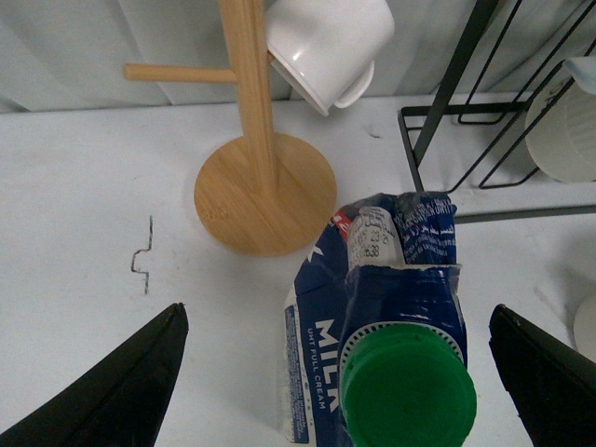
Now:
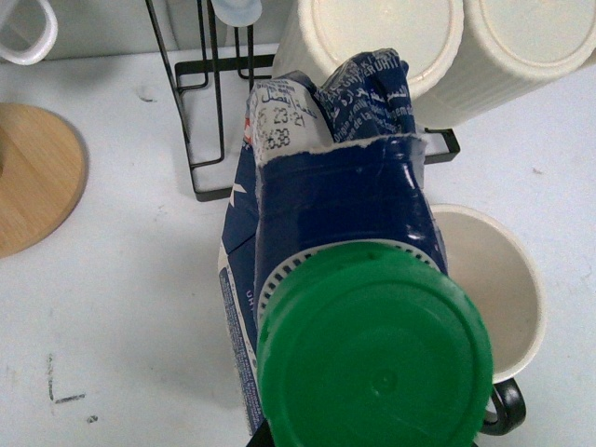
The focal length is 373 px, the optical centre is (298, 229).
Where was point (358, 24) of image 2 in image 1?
out of view
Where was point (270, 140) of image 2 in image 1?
moved
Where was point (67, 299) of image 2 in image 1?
hidden
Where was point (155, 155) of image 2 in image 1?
[387, 183]
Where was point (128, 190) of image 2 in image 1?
hidden
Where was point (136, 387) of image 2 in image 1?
hidden
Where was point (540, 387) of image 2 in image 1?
out of view
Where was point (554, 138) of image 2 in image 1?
out of view
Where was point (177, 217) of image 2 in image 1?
hidden
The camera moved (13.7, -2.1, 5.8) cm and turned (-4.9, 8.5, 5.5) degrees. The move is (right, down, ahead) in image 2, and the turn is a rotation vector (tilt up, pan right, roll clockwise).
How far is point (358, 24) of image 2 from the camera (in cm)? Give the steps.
In image 1: out of view, so can't triangulate
Depth by eye ≈ 14.9 cm
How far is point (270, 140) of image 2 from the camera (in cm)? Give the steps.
In image 1: it moved, so can't triangulate
Depth by eye ≈ 7.0 cm
